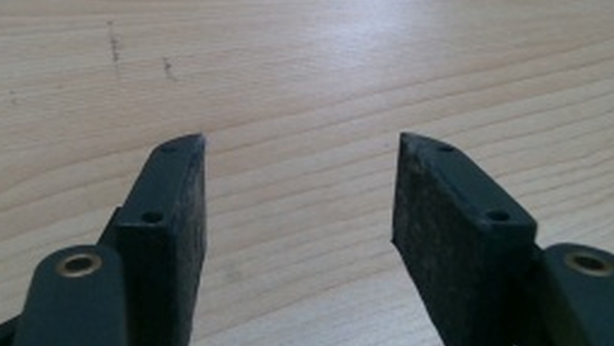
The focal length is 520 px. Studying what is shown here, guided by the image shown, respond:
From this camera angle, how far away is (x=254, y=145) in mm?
199

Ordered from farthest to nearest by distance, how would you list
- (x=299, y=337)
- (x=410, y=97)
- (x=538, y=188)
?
(x=410, y=97)
(x=538, y=188)
(x=299, y=337)

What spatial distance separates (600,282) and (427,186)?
0.03 meters

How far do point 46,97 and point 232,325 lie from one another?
11.9 cm

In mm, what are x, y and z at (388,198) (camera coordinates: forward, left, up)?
(193, -29, -9)

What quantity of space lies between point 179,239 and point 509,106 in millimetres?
193

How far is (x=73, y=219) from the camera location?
0.546ft

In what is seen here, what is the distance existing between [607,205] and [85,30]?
0.23 m

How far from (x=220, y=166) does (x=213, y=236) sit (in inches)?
1.17

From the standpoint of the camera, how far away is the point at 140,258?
0.07 m

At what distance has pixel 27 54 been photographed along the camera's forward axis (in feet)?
0.69

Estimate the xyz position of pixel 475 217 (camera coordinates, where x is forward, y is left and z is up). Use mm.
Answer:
(78, -24, -6)

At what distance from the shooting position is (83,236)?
163 mm

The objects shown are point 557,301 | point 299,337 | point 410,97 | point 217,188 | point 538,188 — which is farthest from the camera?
point 410,97

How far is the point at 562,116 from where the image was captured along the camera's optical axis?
0.774 ft

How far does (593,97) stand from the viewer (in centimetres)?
24.8

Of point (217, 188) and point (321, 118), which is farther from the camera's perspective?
point (321, 118)

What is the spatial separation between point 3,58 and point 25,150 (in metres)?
0.06

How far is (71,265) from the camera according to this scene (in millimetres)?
68

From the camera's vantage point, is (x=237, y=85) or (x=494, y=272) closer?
(x=494, y=272)

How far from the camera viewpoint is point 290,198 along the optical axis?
186 millimetres

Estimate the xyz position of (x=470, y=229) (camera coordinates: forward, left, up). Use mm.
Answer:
(78, -23, -8)

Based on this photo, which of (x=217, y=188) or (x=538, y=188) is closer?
(x=217, y=188)
